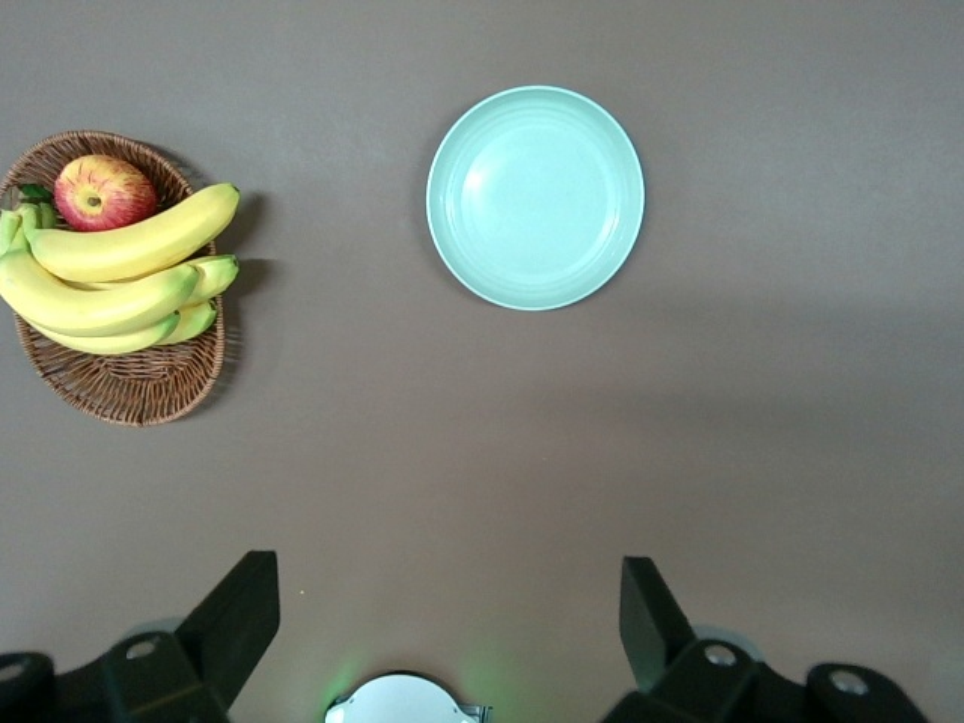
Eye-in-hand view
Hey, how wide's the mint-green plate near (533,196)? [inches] My estimate is 7.8in.
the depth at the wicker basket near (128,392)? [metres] It's roughly 0.596m from the lens.
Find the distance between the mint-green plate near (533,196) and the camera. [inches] 21.7in, roughly.
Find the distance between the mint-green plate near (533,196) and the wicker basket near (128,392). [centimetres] Just about 45.5cm.
